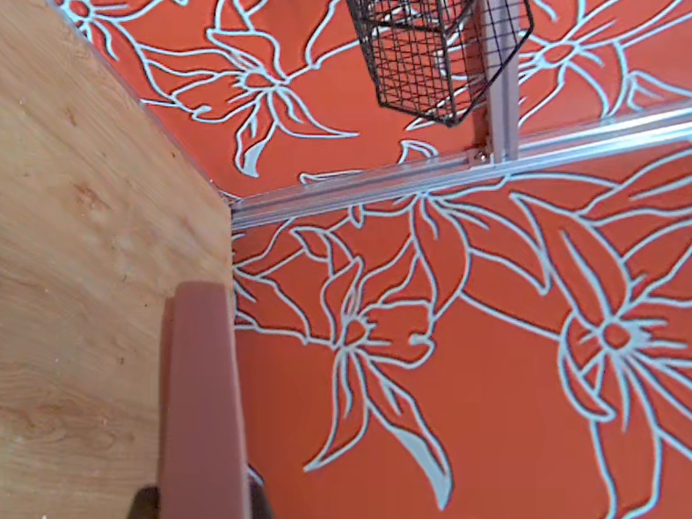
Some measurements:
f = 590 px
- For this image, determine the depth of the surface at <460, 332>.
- 0.85 m.
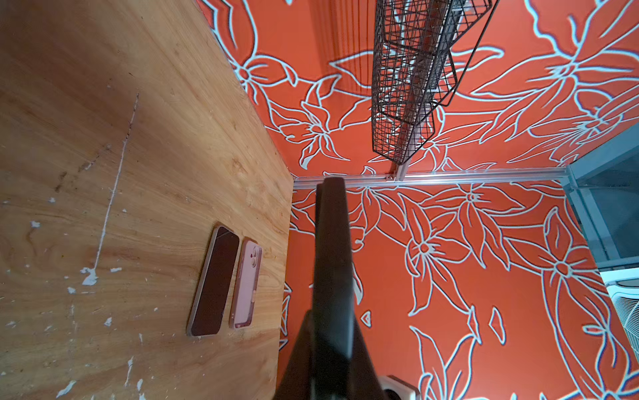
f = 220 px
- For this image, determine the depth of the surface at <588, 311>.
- 0.62 m.
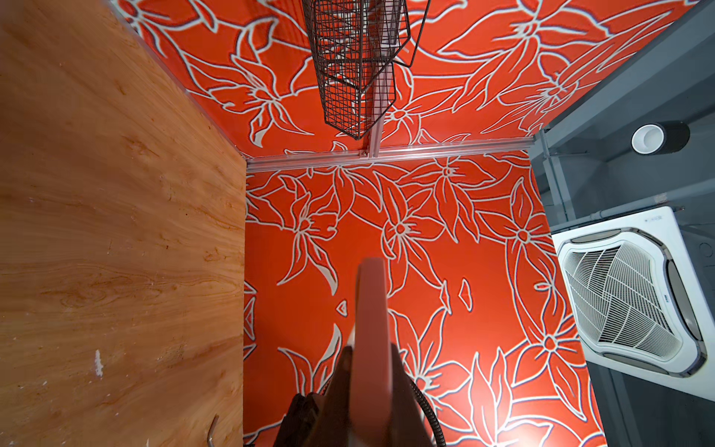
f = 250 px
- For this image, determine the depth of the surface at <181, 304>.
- 0.42 m.
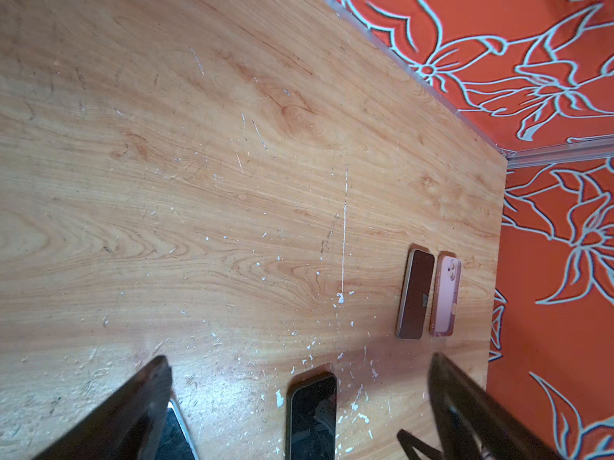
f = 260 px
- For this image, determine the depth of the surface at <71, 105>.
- 0.19 m.
